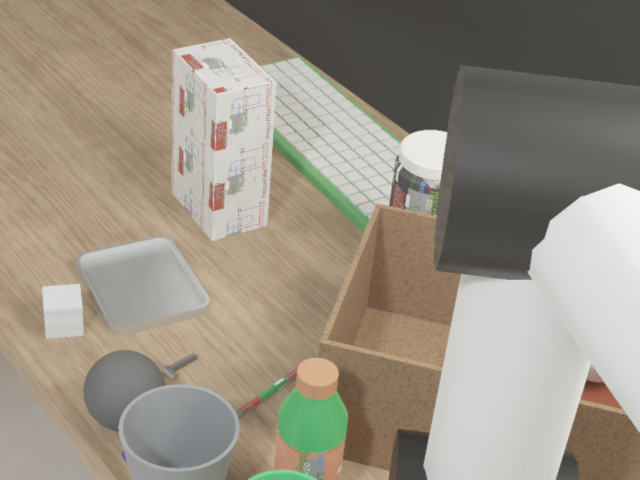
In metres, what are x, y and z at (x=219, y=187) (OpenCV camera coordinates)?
(-0.099, -0.052, 1.182)

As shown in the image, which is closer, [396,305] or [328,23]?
[396,305]

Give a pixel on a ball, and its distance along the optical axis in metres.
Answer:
(118,384), 0.957 metres

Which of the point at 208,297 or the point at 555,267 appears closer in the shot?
the point at 555,267

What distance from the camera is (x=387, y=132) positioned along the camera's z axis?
1.388m

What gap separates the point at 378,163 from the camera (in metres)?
1.330

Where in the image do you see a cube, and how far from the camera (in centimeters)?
[63,311], 106.7 centimeters

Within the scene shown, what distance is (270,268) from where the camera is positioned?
3.903ft

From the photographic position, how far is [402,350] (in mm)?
1103

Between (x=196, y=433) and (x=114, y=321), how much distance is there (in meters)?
0.193

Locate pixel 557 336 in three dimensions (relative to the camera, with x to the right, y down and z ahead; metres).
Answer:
(0.123, 0.050, 0.620)

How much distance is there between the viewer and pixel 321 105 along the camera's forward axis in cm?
142.2

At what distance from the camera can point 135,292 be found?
1.139 m

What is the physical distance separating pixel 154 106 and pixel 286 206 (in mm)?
247

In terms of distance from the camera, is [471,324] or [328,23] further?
[328,23]

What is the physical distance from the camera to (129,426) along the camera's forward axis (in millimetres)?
914

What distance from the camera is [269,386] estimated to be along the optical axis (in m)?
1.055

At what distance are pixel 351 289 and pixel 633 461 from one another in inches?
10.39

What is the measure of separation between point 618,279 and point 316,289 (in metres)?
0.649
